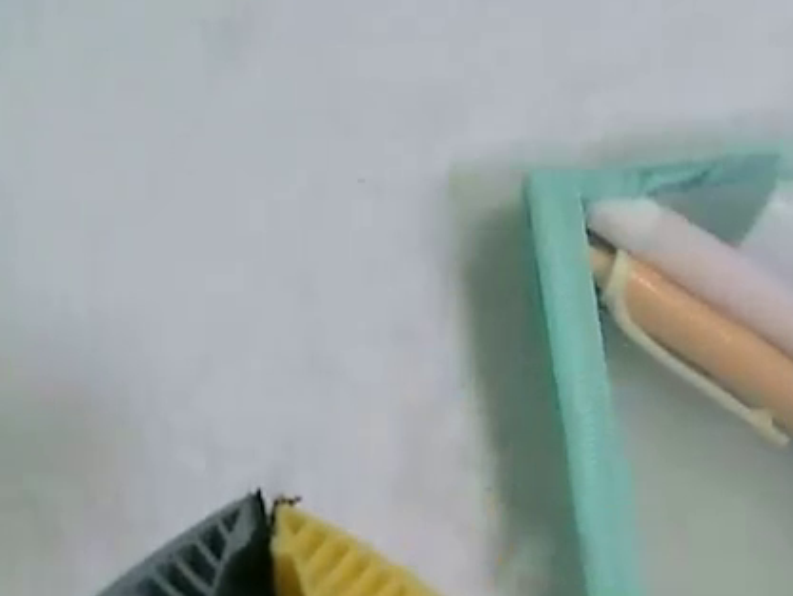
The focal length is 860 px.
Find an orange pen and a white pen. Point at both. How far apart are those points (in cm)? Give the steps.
Orange pen: pixel (727, 393), depth ≈ 18.2 cm
White pen: pixel (786, 318), depth ≈ 17.1 cm
Difference in the image plane ≈ 1.6 cm
Depth difference = 18.2 - 17.1 = 1.1 cm
Straight-line distance = √(difference in the image plane² + depth difference²) = √(1.6² + 1.1²) = 1.9 cm
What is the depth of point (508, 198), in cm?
20.3
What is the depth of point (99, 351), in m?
0.211
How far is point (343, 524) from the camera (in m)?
0.203
